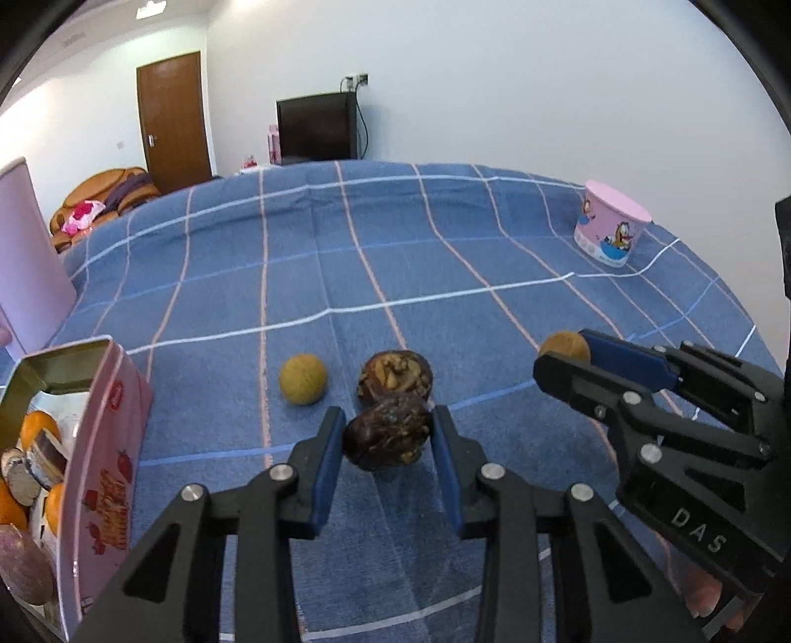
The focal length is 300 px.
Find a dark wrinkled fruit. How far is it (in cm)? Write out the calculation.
Pixel: (388, 434)
Opposite edges: (370, 407), (407, 464)
Size in the image = sqrt((407 - 370)**2 + (464 - 407)**2) = 68 px
Actual size ~ 2.5 cm
Distance = focal length * actual size / size in the image = 300 * 2.5 / 68 = 11.0 cm
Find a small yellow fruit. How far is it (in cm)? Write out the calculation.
Pixel: (303, 376)
Opposite edges: (303, 354), (303, 404)
Size in the image = 404 - 354 = 50 px
Actual size ~ 2.6 cm
Distance = focal length * actual size / size in the image = 300 * 2.6 / 50 = 15.6 cm
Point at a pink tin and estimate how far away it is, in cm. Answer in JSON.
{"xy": [611, 224], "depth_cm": 27.1}
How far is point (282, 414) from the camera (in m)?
0.150
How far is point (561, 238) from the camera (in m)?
0.336
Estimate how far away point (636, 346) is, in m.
0.105
